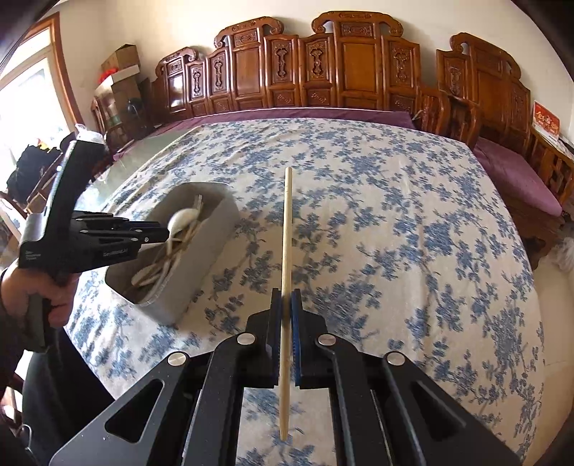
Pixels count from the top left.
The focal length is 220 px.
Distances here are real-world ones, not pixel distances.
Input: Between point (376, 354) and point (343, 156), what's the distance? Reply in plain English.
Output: My estimate is 37.6 centimeters.
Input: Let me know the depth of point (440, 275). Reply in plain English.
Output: It's 21.9 centimeters away.
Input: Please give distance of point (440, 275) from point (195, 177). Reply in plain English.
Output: Estimated: 49.2 centimeters.
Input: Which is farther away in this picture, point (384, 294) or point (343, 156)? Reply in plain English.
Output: I think point (343, 156).
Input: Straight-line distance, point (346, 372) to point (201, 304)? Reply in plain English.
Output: ~21.7 centimeters
